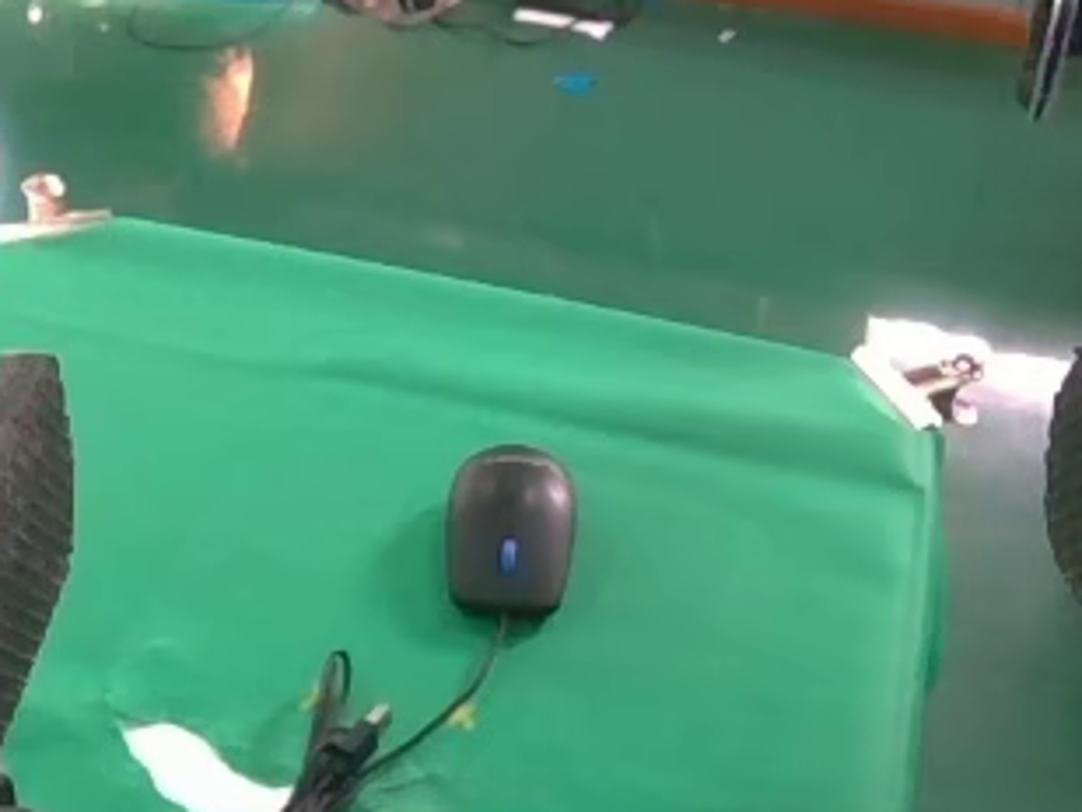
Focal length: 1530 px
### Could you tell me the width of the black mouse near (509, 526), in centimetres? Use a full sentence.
The width of the black mouse near (509, 526) is 5.9 centimetres.

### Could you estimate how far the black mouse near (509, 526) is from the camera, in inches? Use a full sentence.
The distance from the camera to the black mouse near (509, 526) is 27.1 inches.

